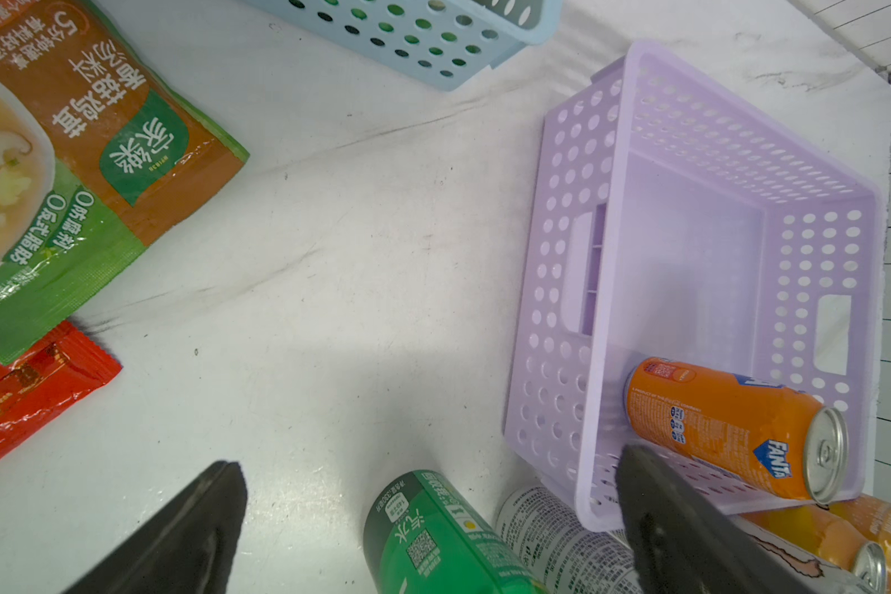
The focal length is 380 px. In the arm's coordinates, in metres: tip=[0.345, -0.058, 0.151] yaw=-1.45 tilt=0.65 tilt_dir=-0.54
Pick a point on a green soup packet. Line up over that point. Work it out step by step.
Green soup packet: pixel (0, 126)
Spot straight below the gripper: (310, 360)
Error right in the picture ≈ -0.126 m
Error up in the picture ≈ 0.102 m
Picture right, in the arm's axes = (cos(yaw), sin(yaw)) = (cos(-1.45), sin(-1.45)) = (0.121, -0.993)
Picture up, in the arm's axes = (-sin(yaw), cos(yaw)) = (0.993, 0.121)
Move = error right × picture right + error up × picture up = -0.126 × (0.121, -0.993) + 0.102 × (0.993, 0.121) = (0.086, 0.137) m
Goal = tip + move = (0.345, -0.058) + (0.086, 0.137) = (0.431, 0.079) m
Distance to move = √(0.086² + 0.137²) = 0.162 m
Lined up before moving (within 0.02 m)? 0.162 ≥ 0.02, so no
